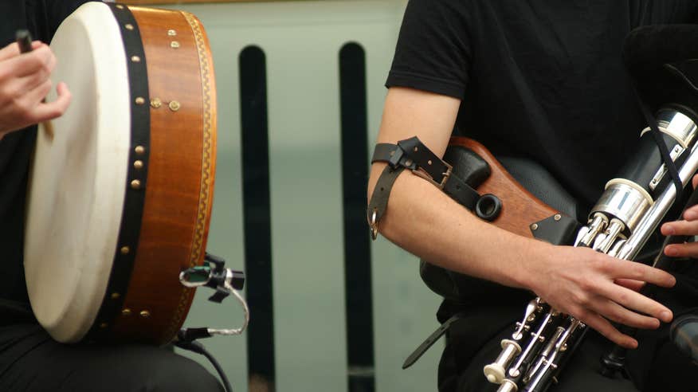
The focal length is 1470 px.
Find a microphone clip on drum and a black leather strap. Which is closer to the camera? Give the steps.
Microphone clip on drum: at (222, 292), depth ~ 171.3 cm
Black leather strap: at (421, 168), depth ~ 194.6 cm
Depths: 171.3 < 194.6
Closer: microphone clip on drum
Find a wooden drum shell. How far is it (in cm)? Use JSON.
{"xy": [170, 174], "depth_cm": 168.5}
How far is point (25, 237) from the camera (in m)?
1.924
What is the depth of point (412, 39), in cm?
199.4
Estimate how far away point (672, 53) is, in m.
1.907
